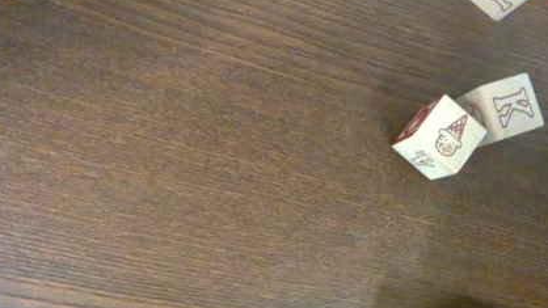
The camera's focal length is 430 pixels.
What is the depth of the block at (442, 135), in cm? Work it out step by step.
Real size ≈ 3.7 cm
Opposite edges: (417, 167), (463, 111)
Apparent size = √((463 - 417)² + (167 - 111)²) = 72 px
Depth = focal length × real size / apparent size = 430 × 3.7 / 72 = 22.1 cm
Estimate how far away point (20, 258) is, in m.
0.21
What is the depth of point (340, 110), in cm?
24.2
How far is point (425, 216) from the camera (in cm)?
24.4
